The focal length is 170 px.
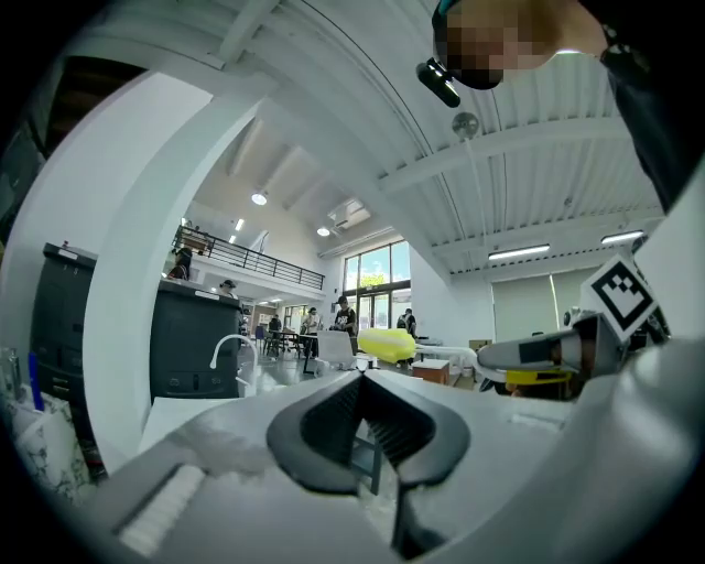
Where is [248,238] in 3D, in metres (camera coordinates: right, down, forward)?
(-3.955, -1.802, 5.247)

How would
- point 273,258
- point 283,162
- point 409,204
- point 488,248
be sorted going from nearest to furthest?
1. point 409,204
2. point 488,248
3. point 283,162
4. point 273,258

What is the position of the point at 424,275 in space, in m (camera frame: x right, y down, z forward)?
(2.004, -0.372, 4.802)

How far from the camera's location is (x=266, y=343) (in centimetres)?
439.5

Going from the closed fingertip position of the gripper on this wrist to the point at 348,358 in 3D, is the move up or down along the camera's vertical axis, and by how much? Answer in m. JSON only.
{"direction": "down", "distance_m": 0.790}

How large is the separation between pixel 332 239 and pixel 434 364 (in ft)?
21.049

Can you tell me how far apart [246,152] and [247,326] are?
555.0 centimetres

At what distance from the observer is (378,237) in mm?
6041

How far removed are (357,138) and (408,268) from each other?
4.664m

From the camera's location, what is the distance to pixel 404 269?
5594 mm

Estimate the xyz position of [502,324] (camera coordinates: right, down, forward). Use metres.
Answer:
(3.716, 0.929, 3.431)

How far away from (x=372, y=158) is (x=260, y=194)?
4.637 m

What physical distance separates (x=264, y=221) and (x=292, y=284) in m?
2.623

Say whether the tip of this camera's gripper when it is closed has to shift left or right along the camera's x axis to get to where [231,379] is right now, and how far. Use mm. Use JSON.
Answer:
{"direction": "left", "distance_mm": 739}

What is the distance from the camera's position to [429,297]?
460.2 centimetres

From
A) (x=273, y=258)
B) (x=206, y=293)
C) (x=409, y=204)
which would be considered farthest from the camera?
(x=273, y=258)

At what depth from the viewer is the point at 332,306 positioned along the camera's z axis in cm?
680.1

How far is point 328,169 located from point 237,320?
1.440 meters

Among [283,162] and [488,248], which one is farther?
[283,162]

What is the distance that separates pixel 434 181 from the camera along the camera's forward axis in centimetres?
163.6

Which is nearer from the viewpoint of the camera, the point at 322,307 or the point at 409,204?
the point at 409,204

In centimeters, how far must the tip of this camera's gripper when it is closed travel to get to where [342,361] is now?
190.9

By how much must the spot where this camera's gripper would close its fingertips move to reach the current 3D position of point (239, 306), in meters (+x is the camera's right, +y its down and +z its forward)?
(-0.686, 0.053, 0.724)

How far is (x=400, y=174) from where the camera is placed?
1.534 m

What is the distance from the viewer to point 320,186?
16.291ft

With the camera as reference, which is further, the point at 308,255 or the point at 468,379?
the point at 308,255

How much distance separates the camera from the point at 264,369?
9.133ft
